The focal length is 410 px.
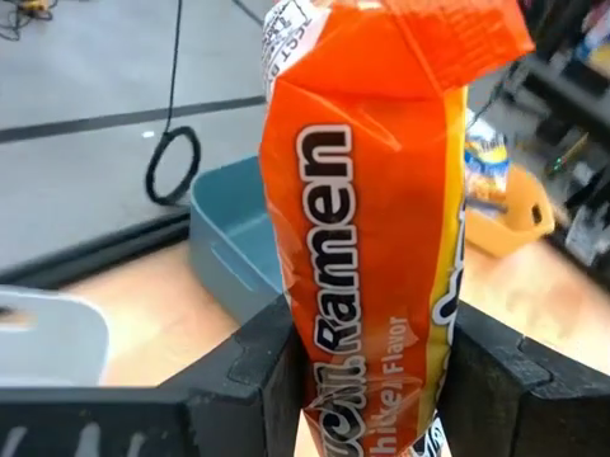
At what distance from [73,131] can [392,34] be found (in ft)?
5.742

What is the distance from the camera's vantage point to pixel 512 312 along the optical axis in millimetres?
478

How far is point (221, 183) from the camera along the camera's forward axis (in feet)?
1.075

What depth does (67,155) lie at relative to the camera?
1455 millimetres

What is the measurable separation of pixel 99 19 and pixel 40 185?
3.985 feet

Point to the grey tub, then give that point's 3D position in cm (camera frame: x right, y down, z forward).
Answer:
[4, 343], at (-17.8, 6.8, 25.1)

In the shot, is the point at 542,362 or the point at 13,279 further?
the point at 13,279

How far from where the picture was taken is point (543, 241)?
633 millimetres

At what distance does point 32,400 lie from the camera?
36 mm

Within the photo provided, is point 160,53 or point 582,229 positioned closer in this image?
point 582,229

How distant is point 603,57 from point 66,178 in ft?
5.205

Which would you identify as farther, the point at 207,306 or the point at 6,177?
the point at 6,177

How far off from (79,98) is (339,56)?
191.0 cm

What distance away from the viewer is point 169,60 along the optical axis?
2.124 metres

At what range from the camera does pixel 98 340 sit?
272mm

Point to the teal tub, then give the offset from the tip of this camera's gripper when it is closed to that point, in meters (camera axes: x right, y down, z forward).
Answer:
(228, 241), offset (-0.068, -0.011, 0.177)

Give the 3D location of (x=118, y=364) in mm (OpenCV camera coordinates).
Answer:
(-119, 88, 268)

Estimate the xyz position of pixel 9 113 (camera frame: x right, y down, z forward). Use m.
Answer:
(-1.025, -0.400, 1.476)

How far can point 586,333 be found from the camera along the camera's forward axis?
1.685 feet
